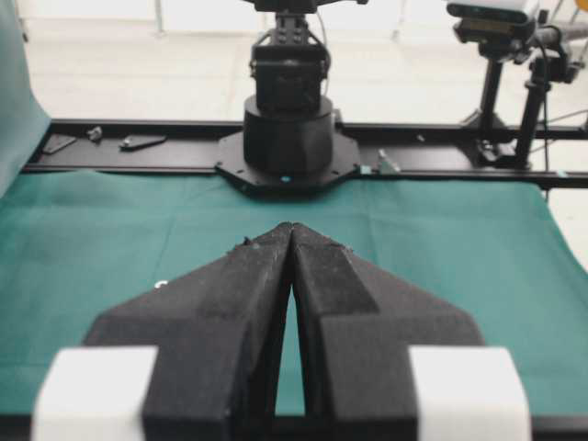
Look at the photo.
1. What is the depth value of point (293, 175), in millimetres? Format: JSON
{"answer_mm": 702}
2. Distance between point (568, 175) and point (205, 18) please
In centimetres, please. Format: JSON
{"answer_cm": 283.3}
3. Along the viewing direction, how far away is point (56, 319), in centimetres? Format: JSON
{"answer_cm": 49.9}
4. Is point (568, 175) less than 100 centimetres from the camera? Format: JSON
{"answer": true}
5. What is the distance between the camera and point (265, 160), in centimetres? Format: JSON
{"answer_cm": 70.5}
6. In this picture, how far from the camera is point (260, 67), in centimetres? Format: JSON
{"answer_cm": 64.5}
